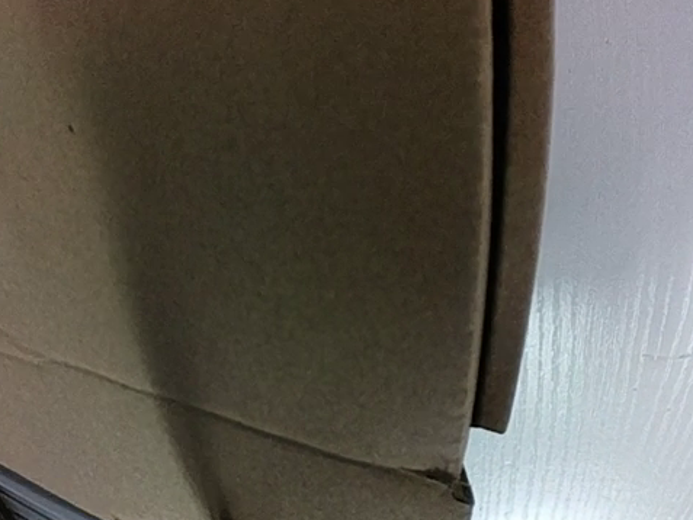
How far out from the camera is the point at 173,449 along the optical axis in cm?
9.5

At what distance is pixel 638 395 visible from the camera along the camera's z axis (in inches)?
4.92

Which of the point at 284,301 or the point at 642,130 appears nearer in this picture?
the point at 284,301

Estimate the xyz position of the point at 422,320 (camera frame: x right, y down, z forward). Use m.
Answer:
(0.010, 0.008, 0.068)

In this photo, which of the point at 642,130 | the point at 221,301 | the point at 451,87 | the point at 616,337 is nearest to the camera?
the point at 451,87

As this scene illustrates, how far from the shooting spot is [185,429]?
0.092m

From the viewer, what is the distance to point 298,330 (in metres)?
0.076

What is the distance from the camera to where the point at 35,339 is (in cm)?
10.5

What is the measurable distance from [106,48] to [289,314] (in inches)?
2.08

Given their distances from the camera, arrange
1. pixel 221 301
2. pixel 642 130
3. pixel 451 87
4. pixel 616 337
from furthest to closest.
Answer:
pixel 616 337, pixel 642 130, pixel 221 301, pixel 451 87

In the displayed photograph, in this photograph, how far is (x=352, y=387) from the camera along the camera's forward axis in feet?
0.245

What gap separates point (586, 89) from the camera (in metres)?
0.101

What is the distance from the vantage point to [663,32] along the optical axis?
89 mm

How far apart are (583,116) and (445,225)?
0.064 m

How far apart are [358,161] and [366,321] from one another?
23 millimetres

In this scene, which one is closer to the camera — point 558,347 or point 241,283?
point 241,283

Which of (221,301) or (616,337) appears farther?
(616,337)

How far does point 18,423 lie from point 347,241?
0.125 m

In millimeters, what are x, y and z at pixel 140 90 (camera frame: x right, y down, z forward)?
(-32, -27, 71)

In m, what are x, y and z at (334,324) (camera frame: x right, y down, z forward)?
(-0.002, 0.009, 0.073)

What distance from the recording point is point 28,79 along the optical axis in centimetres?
7.9

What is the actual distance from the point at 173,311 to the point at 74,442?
0.208 feet
